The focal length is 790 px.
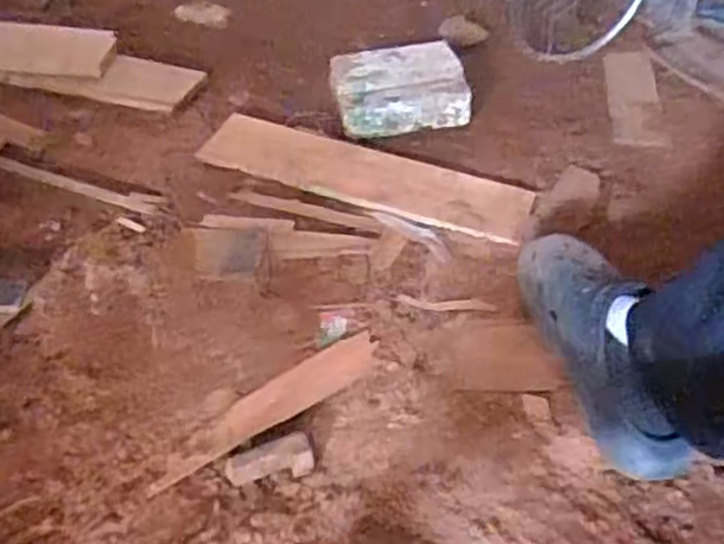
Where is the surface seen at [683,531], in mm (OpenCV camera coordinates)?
(284, 226, 708)

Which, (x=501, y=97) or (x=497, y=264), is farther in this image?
(x=501, y=97)

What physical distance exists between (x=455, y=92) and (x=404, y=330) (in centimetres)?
37.2

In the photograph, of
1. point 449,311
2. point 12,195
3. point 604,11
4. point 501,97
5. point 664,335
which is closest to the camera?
point 664,335

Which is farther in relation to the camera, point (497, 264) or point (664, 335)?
point (497, 264)

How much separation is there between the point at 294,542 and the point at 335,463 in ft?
0.265

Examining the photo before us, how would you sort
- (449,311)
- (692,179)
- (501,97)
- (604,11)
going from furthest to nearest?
(604,11) → (501,97) → (692,179) → (449,311)

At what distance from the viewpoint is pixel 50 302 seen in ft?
2.700

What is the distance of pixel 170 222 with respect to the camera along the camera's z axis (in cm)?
91.5

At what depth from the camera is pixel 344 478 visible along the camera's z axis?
2.291 ft

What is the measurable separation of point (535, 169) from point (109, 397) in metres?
0.580

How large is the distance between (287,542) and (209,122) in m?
0.607

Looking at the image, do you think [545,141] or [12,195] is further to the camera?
[545,141]

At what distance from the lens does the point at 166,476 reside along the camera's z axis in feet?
2.280

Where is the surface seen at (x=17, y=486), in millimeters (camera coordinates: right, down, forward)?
(-284, 174, 687)

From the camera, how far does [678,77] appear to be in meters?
1.189

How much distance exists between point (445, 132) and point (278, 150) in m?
0.225

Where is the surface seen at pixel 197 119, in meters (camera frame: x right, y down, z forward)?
(-0.222, -0.209, 1.063)

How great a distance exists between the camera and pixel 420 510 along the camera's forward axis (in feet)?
2.197

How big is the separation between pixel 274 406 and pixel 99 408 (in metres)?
0.160

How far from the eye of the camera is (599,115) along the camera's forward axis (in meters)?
1.100

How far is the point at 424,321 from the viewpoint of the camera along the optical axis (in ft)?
2.711

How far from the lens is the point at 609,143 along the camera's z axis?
105.8 centimetres
